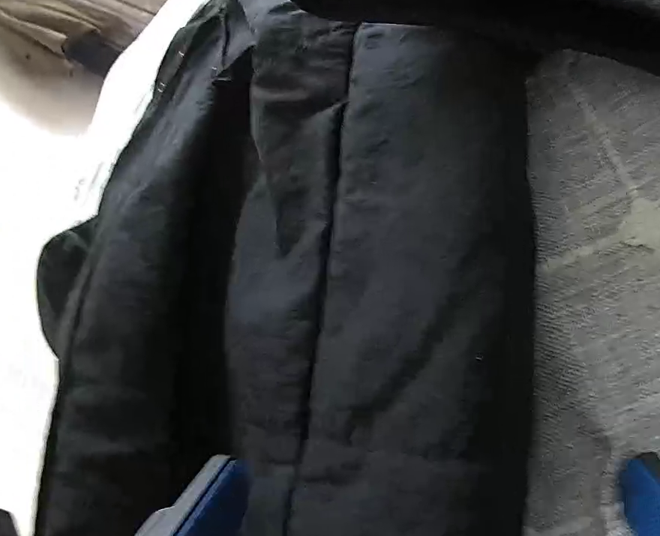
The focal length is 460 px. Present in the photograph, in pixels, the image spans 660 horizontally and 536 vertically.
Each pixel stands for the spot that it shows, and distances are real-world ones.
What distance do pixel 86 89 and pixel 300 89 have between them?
2.497 meters

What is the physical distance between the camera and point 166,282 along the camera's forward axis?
0.218 metres

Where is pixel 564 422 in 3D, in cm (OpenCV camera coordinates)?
(5.8, 3.9, 10.1)

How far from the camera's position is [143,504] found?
0.579ft

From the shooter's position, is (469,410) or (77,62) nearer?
(469,410)

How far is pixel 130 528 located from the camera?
171 millimetres

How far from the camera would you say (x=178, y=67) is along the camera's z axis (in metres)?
0.507

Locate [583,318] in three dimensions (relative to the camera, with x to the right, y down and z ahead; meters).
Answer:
(0.065, 0.012, 0.106)

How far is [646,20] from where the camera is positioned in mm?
90

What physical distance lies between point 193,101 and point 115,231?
21.5 centimetres

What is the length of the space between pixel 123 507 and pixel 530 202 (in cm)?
20.3

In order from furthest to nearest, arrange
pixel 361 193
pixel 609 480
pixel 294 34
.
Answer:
pixel 294 34, pixel 361 193, pixel 609 480

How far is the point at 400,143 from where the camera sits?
146 mm

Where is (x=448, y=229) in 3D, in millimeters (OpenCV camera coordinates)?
(32, -11, 123)

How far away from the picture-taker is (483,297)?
108 mm

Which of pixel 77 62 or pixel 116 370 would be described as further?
pixel 77 62

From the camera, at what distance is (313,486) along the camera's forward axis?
13.3cm

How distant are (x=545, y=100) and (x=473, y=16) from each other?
0.037 m

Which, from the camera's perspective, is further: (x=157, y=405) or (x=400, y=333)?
(x=157, y=405)

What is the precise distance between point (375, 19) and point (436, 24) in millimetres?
24

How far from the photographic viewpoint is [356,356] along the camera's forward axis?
0.440 ft

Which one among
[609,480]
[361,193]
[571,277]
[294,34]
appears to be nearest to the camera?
[609,480]

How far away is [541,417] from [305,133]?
147 mm
